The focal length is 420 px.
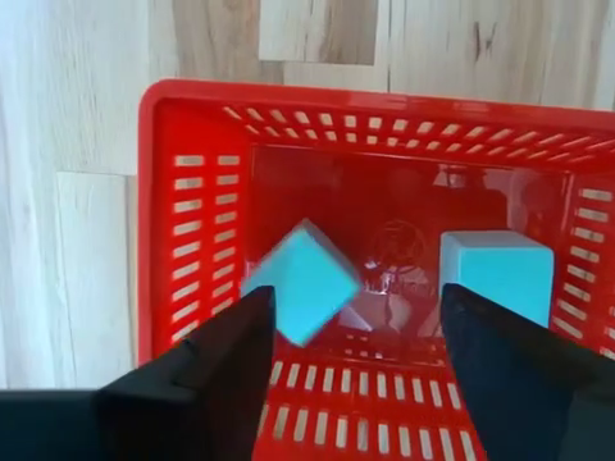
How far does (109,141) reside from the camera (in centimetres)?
17.4

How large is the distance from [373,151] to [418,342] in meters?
0.080

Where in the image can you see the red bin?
(190,231)

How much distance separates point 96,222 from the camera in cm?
18.1

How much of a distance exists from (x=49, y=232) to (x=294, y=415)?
132mm

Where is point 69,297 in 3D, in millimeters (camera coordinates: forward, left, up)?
(190, 107, -30)

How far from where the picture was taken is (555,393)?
60 millimetres

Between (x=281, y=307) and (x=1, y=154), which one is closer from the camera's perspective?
(x=281, y=307)

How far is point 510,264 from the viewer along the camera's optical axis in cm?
12.7

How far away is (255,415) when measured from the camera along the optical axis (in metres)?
0.086

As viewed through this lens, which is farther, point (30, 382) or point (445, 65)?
point (30, 382)

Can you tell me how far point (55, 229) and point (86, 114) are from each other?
0.171 feet

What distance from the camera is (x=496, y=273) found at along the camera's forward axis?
0.128 m

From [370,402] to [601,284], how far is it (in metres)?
0.089

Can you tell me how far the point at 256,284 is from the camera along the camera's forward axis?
0.463 ft

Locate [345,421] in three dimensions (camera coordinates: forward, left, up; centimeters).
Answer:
(14.1, -1.3, -6.6)

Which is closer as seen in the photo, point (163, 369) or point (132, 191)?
point (163, 369)

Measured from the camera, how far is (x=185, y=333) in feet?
0.449
